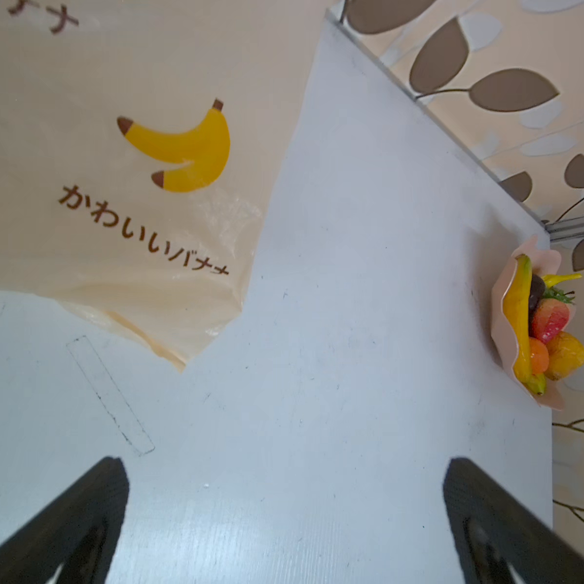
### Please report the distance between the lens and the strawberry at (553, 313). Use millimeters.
Around 505 mm.

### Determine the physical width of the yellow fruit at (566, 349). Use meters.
Around 0.070 m.

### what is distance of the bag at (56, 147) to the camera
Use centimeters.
Around 13.2 cm.

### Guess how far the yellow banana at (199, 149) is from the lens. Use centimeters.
Around 15.5 cm.

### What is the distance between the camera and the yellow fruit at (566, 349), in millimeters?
Around 506 mm.

